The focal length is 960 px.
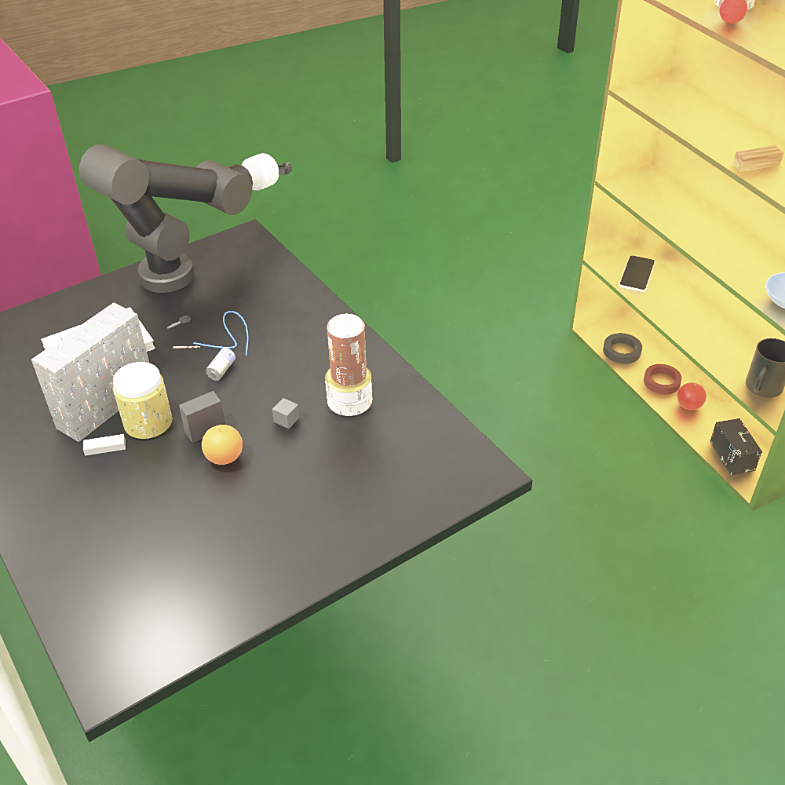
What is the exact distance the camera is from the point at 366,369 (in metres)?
1.773

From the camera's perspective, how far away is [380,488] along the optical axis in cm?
165.3

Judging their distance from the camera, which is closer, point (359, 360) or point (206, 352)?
point (359, 360)

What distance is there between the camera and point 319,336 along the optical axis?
1952 millimetres

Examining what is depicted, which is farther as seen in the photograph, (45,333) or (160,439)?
(45,333)

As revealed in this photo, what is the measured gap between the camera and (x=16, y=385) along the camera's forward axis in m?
1.857

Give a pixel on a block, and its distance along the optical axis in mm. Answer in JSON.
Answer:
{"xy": [104, 444], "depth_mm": 1714}

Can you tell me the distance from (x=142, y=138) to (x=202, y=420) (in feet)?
8.260

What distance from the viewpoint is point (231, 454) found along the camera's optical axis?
1664mm

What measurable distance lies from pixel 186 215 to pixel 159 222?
61.10 inches

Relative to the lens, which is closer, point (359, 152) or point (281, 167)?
point (281, 167)

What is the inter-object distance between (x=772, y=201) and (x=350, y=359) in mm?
1010

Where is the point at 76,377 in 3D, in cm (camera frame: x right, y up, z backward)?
(-55.3, 2.7, -167.2)

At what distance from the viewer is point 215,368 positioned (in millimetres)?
1837

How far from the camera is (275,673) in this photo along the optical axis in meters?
2.120

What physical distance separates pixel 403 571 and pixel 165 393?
85.4cm

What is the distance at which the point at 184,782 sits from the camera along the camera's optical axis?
1943mm

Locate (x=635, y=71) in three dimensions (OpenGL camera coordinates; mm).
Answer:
(614, 812, -2414)

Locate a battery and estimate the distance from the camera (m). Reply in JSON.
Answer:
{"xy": [220, 364], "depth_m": 1.848}
